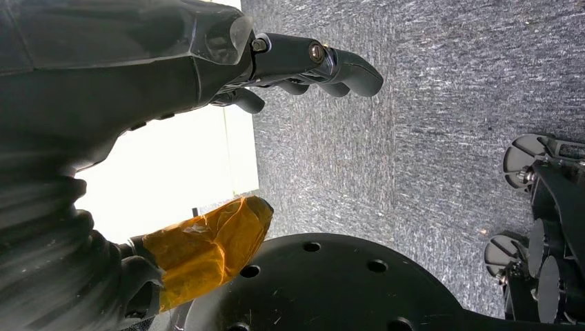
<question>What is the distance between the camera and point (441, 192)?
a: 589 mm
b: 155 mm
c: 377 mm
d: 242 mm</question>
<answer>a</answer>
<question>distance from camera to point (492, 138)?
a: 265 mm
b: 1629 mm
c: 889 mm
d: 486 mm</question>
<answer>d</answer>
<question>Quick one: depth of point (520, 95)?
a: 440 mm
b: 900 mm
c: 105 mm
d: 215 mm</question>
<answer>a</answer>
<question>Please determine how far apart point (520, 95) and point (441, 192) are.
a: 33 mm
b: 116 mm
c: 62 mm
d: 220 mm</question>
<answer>d</answer>
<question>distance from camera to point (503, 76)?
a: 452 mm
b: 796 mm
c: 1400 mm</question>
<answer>a</answer>
